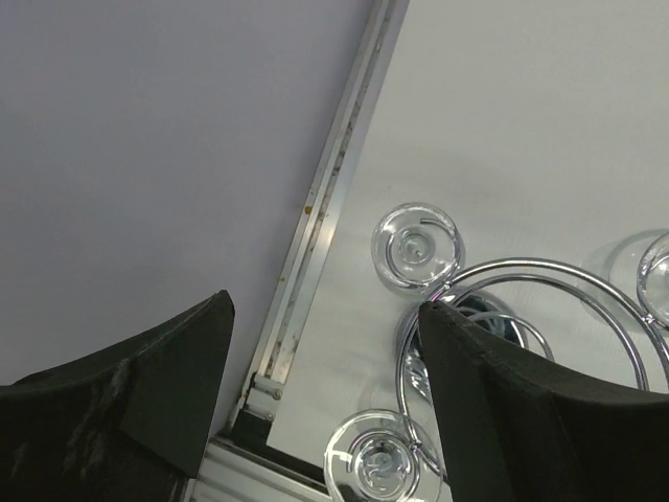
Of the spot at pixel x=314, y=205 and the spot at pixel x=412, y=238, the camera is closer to the spot at pixel x=412, y=238.
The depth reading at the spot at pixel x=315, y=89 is 0.48 metres.
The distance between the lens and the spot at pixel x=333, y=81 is 0.52 metres.
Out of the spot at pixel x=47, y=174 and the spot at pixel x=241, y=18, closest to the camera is the spot at pixel x=47, y=174.
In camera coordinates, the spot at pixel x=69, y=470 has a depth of 0.06 metres.
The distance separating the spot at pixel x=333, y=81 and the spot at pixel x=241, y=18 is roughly 0.23 metres.
